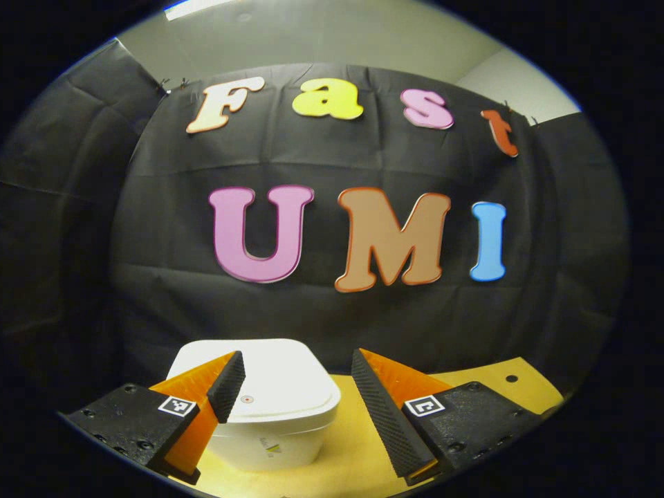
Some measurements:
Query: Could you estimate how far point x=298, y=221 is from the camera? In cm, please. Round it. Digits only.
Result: 57
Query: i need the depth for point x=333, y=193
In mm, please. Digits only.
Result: 565
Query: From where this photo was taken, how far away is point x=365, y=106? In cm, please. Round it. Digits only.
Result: 56
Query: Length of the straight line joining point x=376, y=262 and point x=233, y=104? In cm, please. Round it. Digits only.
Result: 78
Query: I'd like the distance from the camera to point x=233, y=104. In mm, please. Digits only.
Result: 556
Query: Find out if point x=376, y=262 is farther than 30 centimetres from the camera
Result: yes
